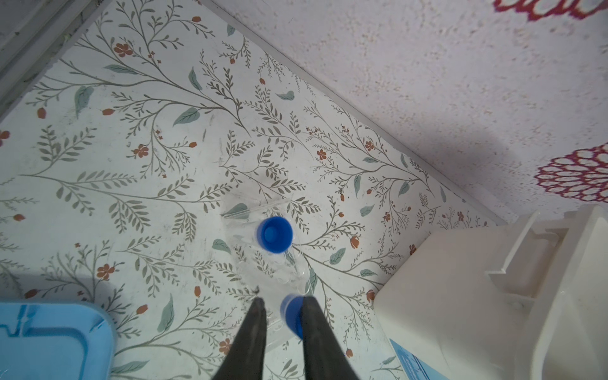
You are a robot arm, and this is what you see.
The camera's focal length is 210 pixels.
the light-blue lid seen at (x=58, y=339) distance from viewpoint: 178mm.
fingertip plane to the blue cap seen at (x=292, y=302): 7mm.
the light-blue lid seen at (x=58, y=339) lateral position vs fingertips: Left by 190mm.
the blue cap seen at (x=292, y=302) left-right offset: Right by 4mm.
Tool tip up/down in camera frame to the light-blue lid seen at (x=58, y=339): Down.
